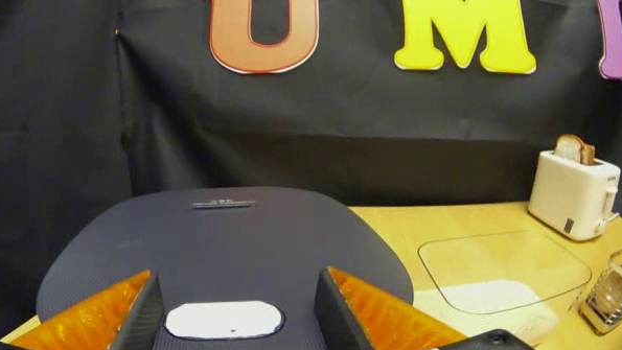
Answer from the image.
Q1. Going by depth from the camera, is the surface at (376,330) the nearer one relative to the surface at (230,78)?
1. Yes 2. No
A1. 1.

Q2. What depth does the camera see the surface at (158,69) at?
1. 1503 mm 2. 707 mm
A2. 2.

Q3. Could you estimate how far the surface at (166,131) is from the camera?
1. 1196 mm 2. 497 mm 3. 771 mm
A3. 3.

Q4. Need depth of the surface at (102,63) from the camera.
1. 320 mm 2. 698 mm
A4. 2.

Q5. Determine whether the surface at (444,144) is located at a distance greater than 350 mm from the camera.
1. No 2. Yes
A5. 2.

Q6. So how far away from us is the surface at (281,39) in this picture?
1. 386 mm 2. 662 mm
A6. 2.

